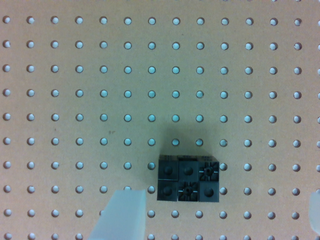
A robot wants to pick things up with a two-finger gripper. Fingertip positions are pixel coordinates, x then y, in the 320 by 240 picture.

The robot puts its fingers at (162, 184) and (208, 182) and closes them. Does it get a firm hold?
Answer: No

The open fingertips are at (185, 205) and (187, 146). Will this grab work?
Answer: Yes

